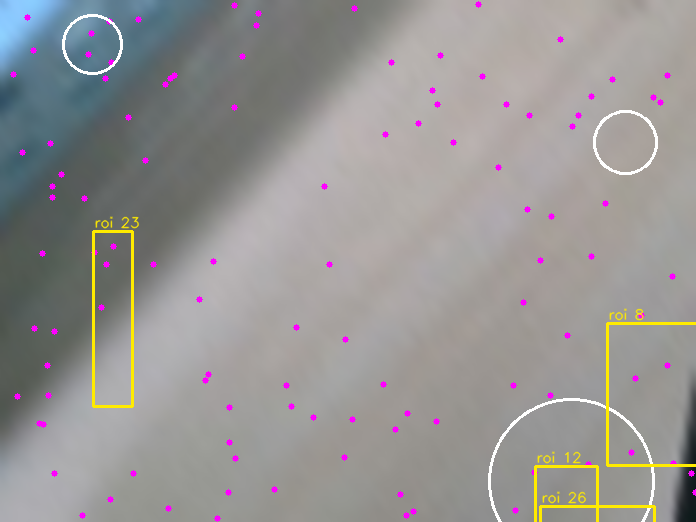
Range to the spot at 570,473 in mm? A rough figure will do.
202
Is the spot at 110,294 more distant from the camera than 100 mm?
yep
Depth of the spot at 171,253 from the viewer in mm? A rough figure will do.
195
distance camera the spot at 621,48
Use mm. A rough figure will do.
219
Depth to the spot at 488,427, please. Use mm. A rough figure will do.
200
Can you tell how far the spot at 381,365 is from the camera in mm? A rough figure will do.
199
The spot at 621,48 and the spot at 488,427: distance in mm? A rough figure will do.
76
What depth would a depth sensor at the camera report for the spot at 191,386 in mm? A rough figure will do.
191
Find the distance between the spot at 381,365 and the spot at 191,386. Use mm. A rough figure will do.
34
